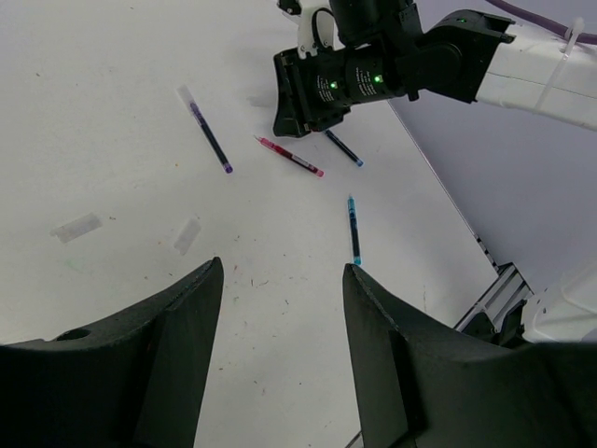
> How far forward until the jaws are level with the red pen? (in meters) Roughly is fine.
around 0.36m
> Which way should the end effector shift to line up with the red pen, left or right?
left
